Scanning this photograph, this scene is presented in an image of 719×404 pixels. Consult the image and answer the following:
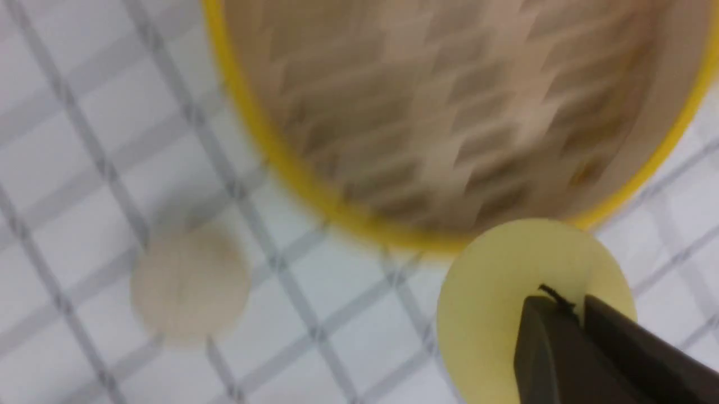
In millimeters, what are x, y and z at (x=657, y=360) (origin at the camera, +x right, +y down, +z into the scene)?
(51, 26, 88)

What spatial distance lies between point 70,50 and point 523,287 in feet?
0.770

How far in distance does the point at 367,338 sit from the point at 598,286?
6.80 inches

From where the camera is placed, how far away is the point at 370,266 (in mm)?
266

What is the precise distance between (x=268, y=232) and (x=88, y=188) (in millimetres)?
88

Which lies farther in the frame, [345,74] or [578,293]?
[345,74]

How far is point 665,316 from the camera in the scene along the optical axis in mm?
287

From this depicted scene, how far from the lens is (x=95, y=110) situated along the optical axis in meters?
0.244

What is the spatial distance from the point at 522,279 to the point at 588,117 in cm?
16.3

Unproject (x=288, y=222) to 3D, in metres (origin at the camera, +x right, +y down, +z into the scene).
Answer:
(-0.038, 0.007, 0.259)

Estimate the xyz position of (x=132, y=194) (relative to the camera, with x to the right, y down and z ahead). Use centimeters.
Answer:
(-11.2, -0.7, 24.8)

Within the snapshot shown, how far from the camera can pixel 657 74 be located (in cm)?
23.7

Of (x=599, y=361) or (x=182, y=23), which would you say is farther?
(x=182, y=23)

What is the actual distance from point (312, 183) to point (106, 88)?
0.119m

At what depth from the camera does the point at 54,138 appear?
0.242 meters

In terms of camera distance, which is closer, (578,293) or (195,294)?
(578,293)

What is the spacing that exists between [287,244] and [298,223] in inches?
0.50

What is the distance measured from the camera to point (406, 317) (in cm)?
26.9

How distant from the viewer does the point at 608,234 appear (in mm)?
285

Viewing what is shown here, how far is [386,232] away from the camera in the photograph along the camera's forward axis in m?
0.208

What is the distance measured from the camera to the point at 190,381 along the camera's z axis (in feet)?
0.831
